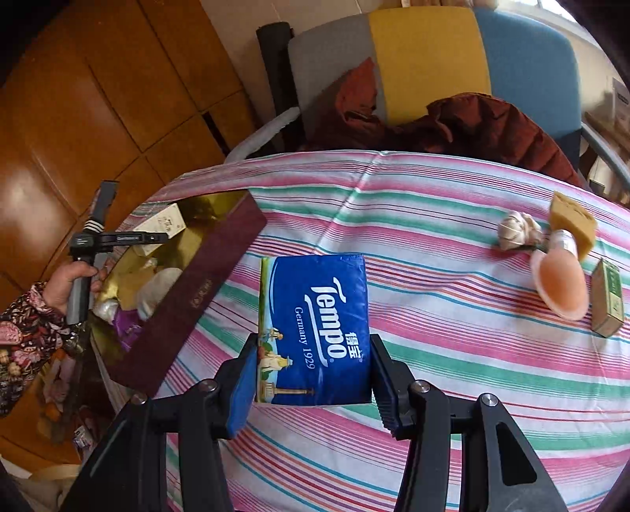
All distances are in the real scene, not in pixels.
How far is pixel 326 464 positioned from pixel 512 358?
15.3 centimetres

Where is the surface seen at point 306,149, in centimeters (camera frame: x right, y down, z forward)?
(-2.3, -43.0, 74.6)

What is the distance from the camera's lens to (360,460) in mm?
121

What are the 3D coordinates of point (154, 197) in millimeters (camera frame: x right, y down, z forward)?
(-581, -285, 716)

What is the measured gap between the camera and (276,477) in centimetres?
12.6

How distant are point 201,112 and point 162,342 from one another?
1.242 meters

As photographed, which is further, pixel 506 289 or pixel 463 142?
pixel 463 142

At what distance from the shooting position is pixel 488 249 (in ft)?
0.614

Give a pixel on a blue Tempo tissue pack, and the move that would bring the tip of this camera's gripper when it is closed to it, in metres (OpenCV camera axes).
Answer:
[315, 326], offset (0.000, -0.014, -0.024)

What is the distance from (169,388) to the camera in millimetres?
199

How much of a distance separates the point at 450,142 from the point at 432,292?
0.420 meters

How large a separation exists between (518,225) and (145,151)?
1.217 m

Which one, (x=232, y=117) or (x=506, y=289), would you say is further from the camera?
(x=232, y=117)

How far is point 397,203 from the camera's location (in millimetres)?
260

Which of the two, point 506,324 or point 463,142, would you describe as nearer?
point 506,324

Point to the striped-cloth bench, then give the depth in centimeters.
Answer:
(452,315), 16.4 centimeters

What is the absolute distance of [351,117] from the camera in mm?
565

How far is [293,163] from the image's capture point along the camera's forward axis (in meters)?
0.415

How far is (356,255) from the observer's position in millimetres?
120
